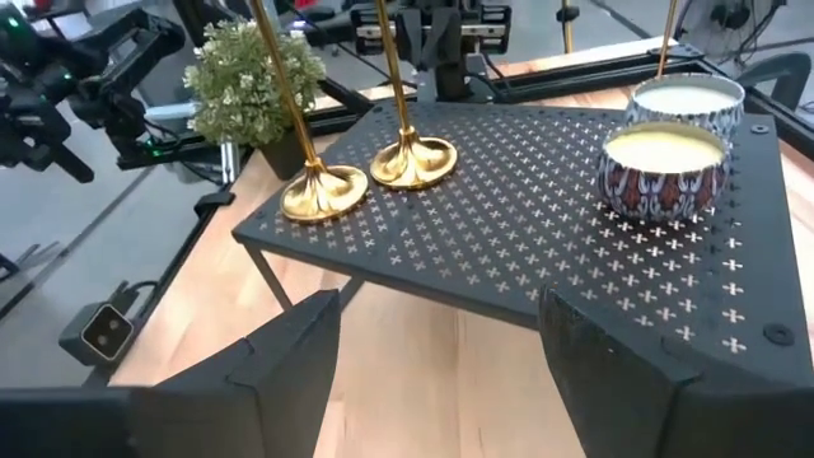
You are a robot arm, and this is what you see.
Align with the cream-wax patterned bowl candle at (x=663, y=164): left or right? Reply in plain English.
Easy: right.
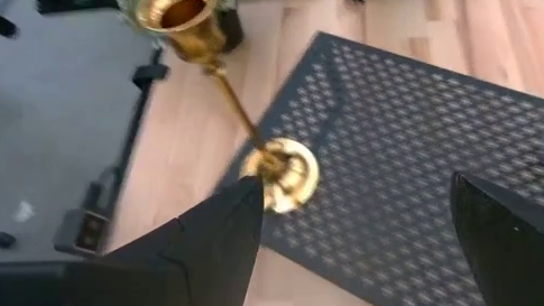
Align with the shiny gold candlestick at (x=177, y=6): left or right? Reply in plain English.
Easy: left.
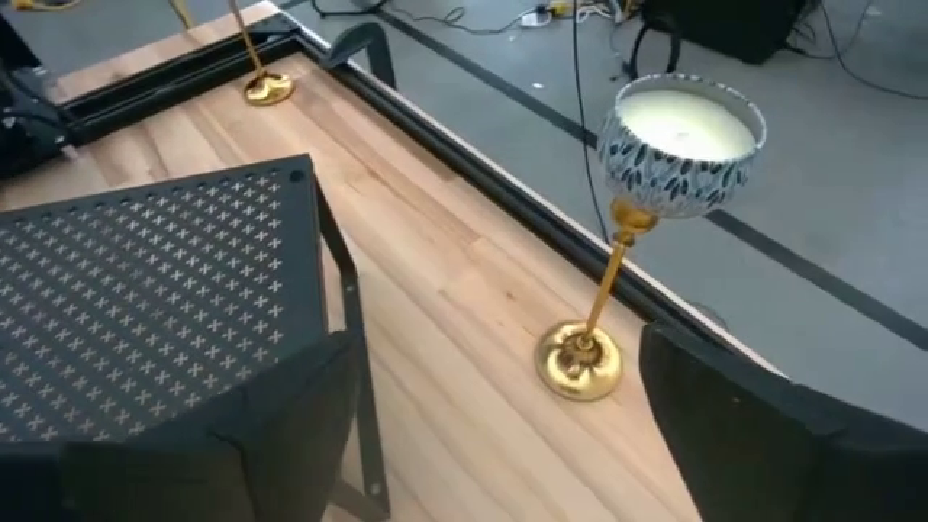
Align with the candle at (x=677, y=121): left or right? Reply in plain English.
Easy: right.
